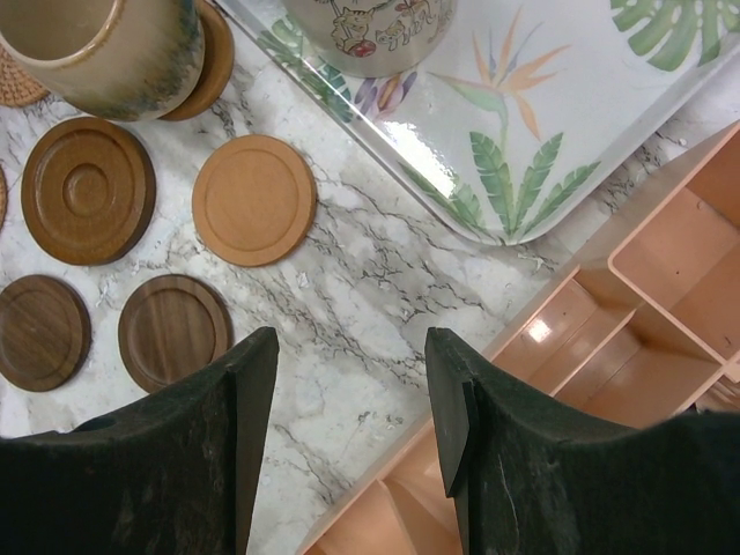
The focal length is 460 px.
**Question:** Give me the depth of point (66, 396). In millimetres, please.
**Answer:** 346 mm.

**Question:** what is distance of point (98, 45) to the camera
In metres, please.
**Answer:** 0.232 m.

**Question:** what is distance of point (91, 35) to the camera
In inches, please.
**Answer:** 11.7 in.

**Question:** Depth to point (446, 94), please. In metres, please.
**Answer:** 0.285 m.

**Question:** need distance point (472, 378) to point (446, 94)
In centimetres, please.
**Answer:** 23.4 cm.

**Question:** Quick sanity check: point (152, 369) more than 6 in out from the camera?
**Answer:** Yes.

